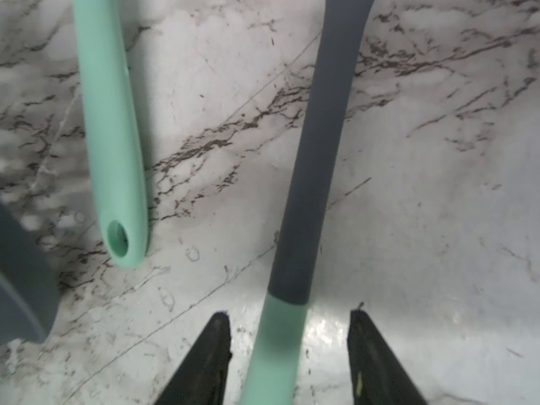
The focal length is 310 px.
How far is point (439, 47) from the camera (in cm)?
10.6
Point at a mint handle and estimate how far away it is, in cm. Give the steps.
Position in the image: (276, 357)
Edges: (248, 366), (296, 374)
Span in pixels = sqrt((296 - 248)**2 + (374 - 366)**2) = 49 px
Real span ~ 1.9 cm
Distance = focal length * real span / span in pixels = 310 * 1.9 / 49 = 12.0 cm
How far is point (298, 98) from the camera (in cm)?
11.6
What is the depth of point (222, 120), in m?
0.12
